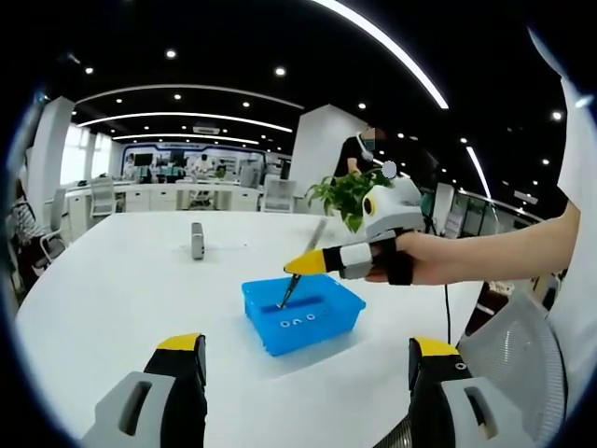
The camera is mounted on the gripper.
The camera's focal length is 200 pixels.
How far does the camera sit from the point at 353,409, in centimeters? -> 15.9 cm.
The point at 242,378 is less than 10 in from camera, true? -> Yes.
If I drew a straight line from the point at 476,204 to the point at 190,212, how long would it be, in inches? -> 226.2 in.
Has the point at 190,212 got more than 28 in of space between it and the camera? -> Yes.
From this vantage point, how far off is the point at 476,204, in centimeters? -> 369.2 cm.
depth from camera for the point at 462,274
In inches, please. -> 7.1 in.
